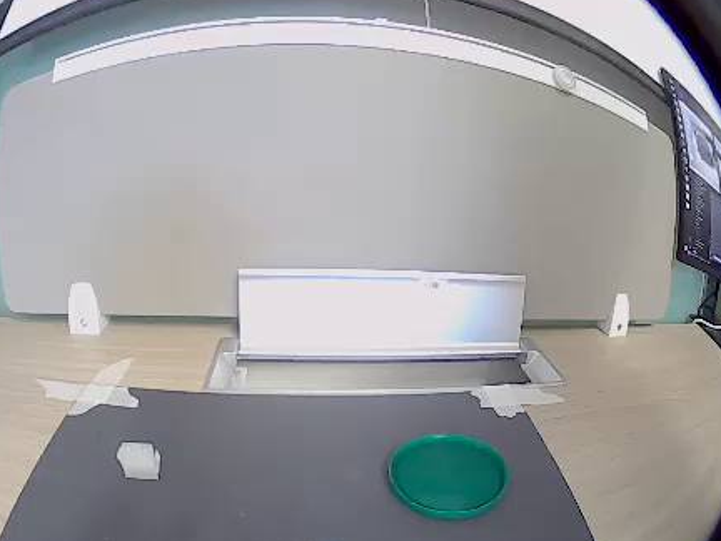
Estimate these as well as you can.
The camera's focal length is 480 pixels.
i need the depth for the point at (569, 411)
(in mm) 369 millimeters
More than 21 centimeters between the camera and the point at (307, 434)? yes
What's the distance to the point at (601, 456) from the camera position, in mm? 298 millimeters
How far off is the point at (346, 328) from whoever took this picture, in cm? 48.5 centimeters
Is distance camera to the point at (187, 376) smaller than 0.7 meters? yes
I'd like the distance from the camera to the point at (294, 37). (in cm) 40.7 centimeters
